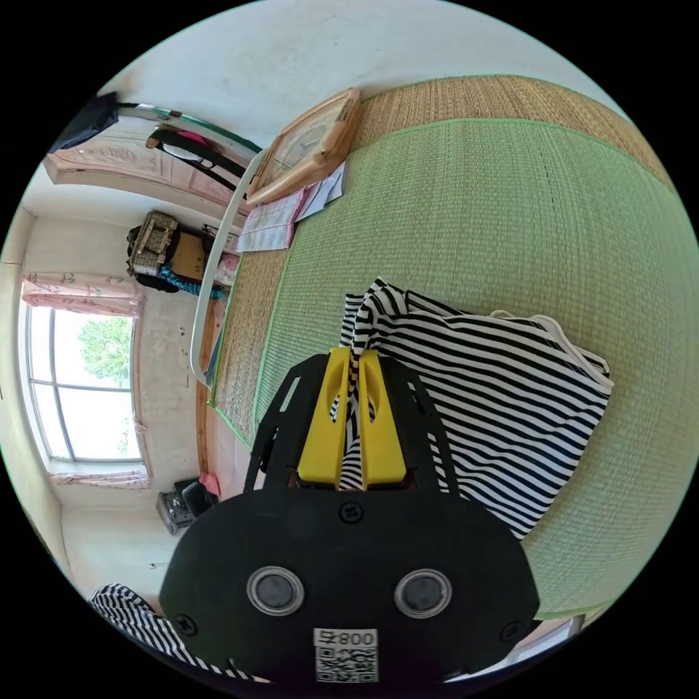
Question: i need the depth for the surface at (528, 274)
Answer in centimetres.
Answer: approximately 18.5 cm

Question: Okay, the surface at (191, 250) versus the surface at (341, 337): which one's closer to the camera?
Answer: the surface at (341, 337)

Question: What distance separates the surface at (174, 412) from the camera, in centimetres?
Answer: approximately 242.9 cm

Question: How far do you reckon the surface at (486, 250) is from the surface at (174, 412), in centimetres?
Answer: approximately 387.5 cm

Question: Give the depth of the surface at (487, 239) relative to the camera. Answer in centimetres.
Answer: approximately 21.5 cm

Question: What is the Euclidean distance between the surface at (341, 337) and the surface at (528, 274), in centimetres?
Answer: approximately 29.7 cm

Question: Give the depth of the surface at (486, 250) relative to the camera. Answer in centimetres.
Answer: approximately 21.8 cm

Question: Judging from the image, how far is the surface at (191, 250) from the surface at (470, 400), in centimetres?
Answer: approximately 258.0 cm

